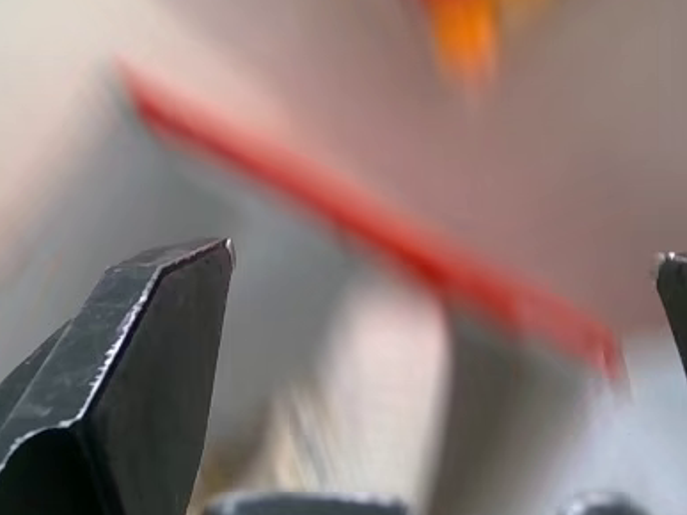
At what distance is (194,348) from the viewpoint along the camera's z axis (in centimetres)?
8.6

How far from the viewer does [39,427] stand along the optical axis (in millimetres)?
58

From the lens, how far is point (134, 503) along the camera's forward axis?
6.7cm

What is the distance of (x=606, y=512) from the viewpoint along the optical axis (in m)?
0.052

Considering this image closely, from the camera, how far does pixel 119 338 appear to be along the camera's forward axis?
67 millimetres

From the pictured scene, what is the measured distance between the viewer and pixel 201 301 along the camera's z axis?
0.294ft

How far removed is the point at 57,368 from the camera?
0.064 metres

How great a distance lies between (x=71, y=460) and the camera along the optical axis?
0.196 ft

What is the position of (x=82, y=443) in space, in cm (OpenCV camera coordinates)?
(-2.1, 1.5, 5.9)

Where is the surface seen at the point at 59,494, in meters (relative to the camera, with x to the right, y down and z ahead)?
(-0.023, 0.020, 0.060)

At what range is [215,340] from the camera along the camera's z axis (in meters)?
0.098
